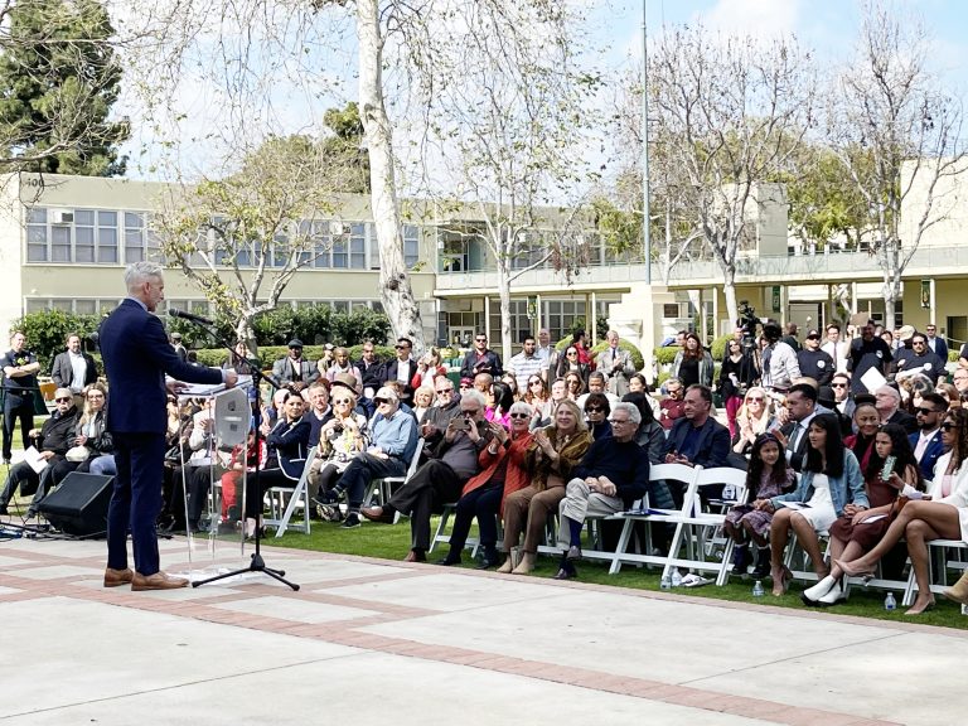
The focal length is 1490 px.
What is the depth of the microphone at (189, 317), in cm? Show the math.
Edge pixels: (168, 310), (215, 325)
Real size across the line of sight ≈ 33.9 cm
Apparent size = √((215 − 168)² + (325 − 310)²) = 49 px
Depth = focal length × real size / apparent size = 1490 × 33.9 / 49 = 1030.8 cm
